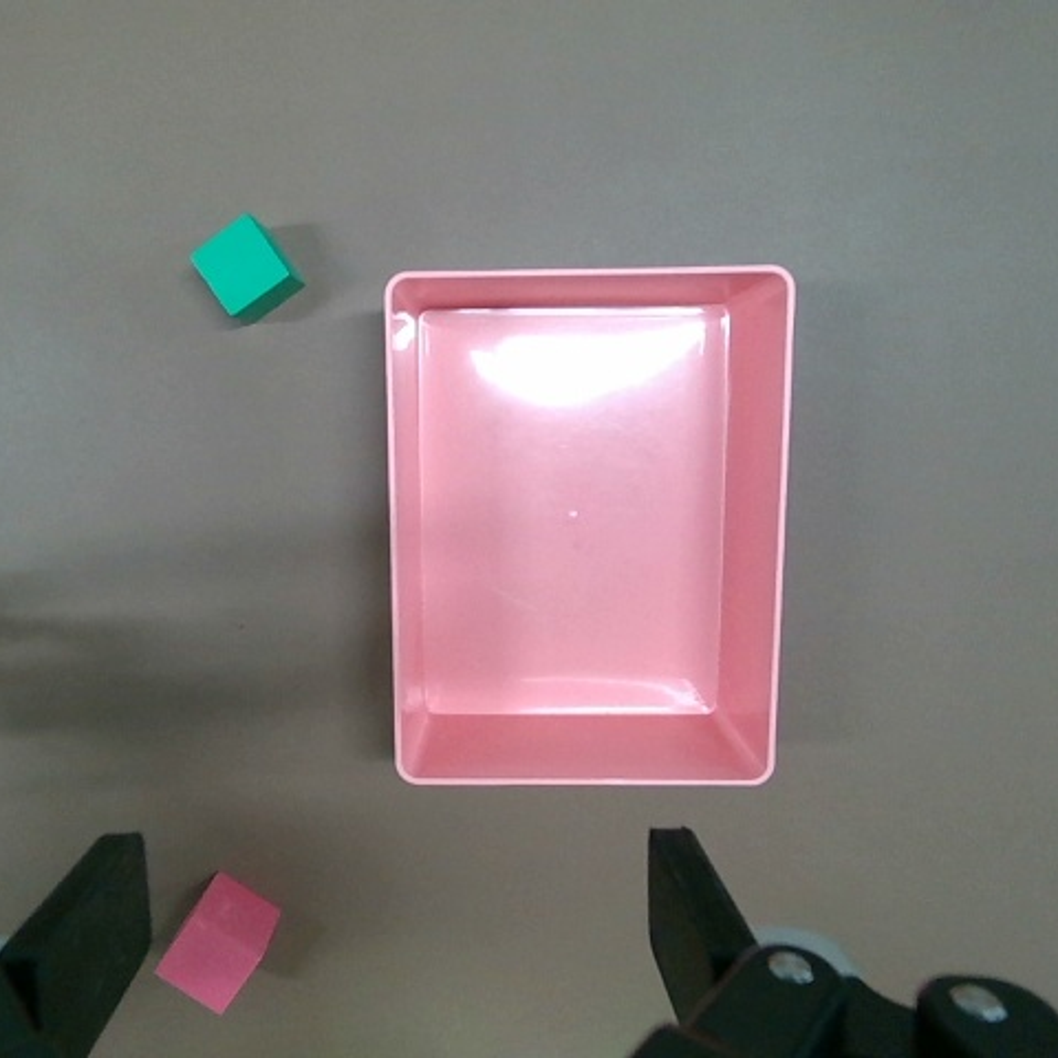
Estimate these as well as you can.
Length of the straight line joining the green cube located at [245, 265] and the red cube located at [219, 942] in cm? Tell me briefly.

Straight line: 48.6 centimetres.

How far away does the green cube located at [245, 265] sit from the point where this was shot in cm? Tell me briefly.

Looks like 56.2 centimetres.

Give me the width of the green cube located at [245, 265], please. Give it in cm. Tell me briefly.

5.4 centimetres, roughly.

